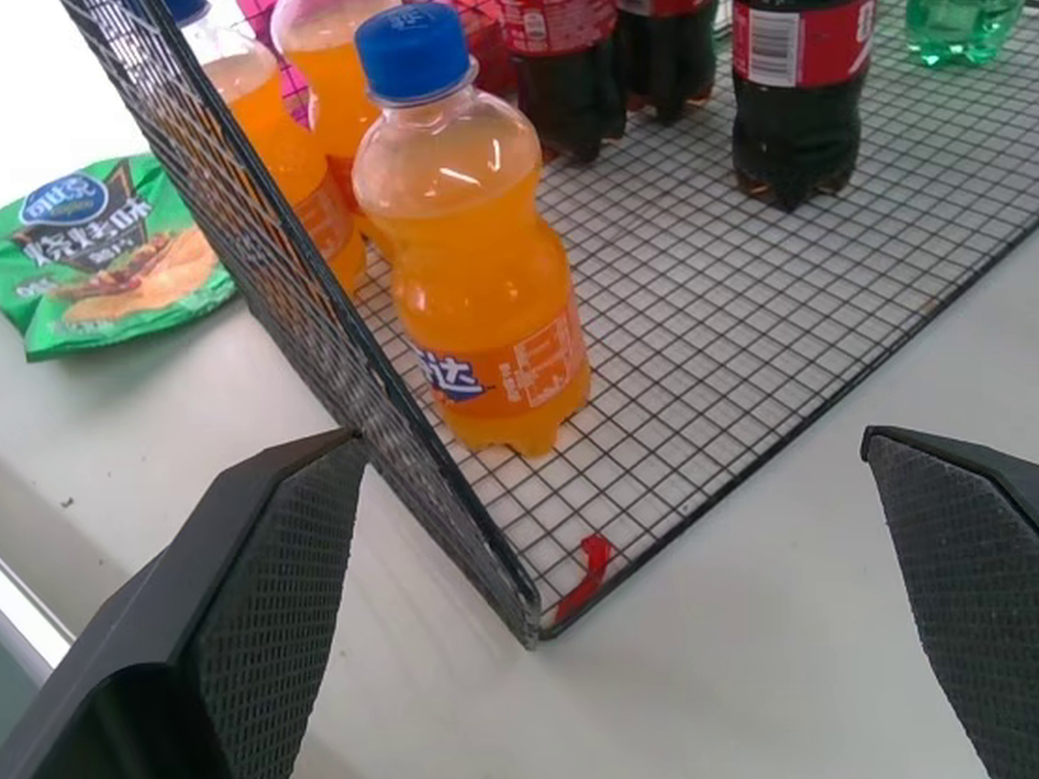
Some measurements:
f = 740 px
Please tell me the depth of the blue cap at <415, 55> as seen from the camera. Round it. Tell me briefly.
In this image, the depth of the blue cap at <415, 55> is roughly 19 cm.
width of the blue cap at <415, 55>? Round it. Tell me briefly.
The real width of the blue cap at <415, 55> is roughly 3 cm.
